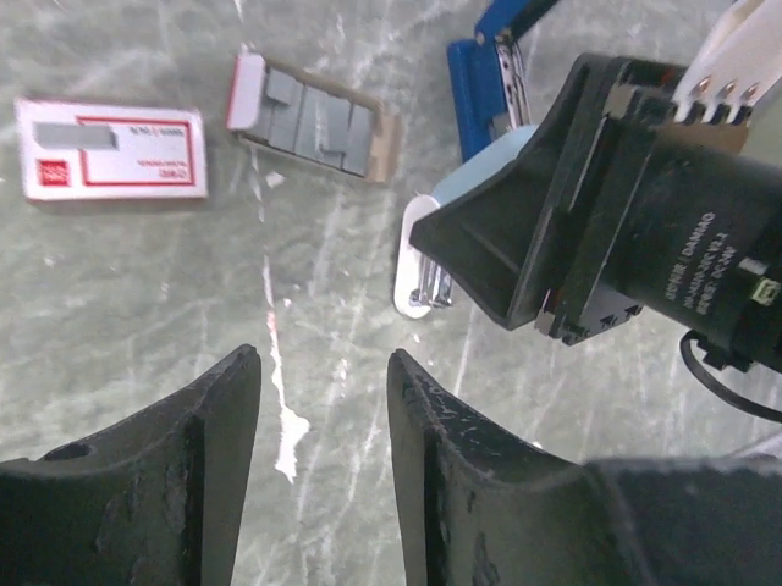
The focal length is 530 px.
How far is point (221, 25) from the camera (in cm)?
24.2
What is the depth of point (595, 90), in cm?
16.1
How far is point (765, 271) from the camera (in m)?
0.147
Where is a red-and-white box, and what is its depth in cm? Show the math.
Location: (103, 151)
Edges: (111, 105), (111, 198)
Size in the image = 198 − 105 = 93 px
Real size ≈ 3.7 cm
Depth = focal length × real size ÷ size in the image = 530 × 3.7 ÷ 93 = 21.1 cm
